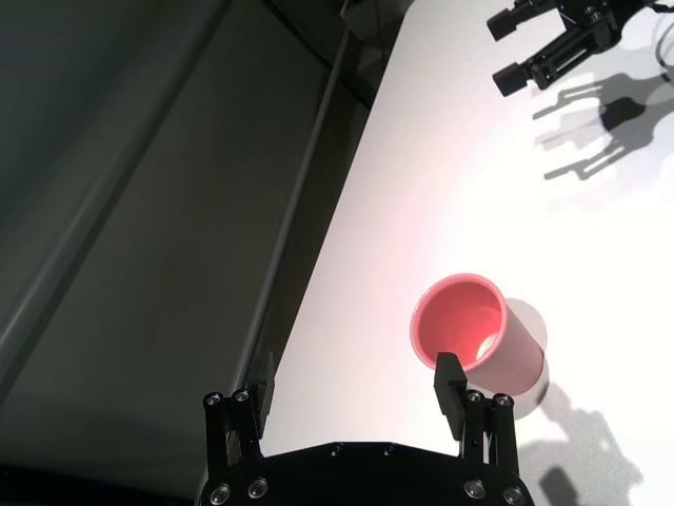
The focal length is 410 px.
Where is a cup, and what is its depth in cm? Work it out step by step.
Location: (464, 318)
Endpoints: (417, 306), (543, 357)
Span in pixels = √((543 - 417)² + (357 - 306)²) = 136 px
True span ≈ 9.4 cm
Distance from the camera = focal length × true span / span in pixels = 410 × 9.4 / 136 = 28.3 cm
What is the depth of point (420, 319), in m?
0.28
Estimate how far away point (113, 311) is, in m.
0.79
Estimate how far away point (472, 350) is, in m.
0.32
